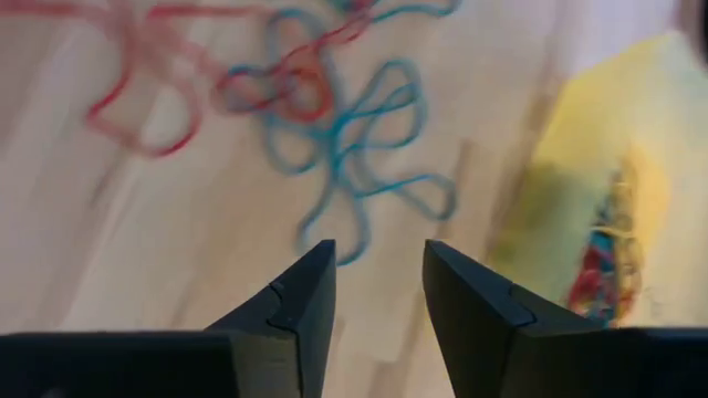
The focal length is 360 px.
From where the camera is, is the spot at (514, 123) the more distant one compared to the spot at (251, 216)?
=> Yes.
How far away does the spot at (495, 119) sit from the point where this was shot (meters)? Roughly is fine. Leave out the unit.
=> 0.26
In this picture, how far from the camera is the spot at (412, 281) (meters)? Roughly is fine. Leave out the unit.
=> 0.23
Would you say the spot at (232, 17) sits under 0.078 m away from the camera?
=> No.
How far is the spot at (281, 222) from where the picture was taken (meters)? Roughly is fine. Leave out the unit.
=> 0.20
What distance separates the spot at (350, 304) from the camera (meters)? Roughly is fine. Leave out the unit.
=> 0.21
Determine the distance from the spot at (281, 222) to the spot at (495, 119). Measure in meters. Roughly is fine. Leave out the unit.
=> 0.17
